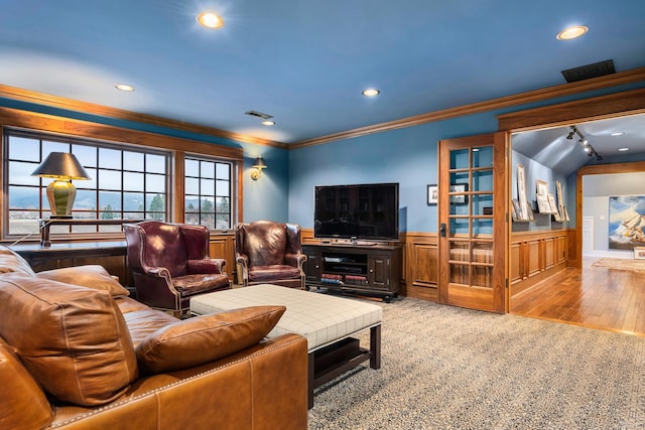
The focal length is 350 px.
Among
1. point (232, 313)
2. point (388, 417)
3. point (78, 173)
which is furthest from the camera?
point (78, 173)

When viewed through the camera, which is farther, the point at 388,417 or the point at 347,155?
the point at 347,155

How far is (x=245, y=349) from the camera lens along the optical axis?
128 centimetres

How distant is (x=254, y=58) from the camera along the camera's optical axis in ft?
9.93

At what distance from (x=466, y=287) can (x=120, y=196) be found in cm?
448

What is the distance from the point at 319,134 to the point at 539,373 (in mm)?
4353

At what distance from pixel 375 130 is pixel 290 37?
2703mm

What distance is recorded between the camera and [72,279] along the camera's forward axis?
7.55ft

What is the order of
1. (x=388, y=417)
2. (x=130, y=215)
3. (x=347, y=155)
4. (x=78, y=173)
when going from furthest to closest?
(x=347, y=155) > (x=130, y=215) > (x=78, y=173) > (x=388, y=417)

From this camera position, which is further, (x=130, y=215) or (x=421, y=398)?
(x=130, y=215)

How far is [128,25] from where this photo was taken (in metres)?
2.50

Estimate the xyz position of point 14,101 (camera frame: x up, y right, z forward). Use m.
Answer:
(1.21, -3.26, 3.75)

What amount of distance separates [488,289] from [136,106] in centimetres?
465

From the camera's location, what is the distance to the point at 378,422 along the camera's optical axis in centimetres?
185

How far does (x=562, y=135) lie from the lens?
5.67 metres

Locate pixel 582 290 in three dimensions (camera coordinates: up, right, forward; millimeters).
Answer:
(-1133, 3891, 5312)

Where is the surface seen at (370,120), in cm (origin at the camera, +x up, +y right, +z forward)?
(131, 66, 491)

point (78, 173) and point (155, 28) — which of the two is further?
point (78, 173)

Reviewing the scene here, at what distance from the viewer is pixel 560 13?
2.33m

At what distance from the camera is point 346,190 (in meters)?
5.13

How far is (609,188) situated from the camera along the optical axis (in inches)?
362

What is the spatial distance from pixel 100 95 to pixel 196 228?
1770mm

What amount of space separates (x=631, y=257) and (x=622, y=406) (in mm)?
9722
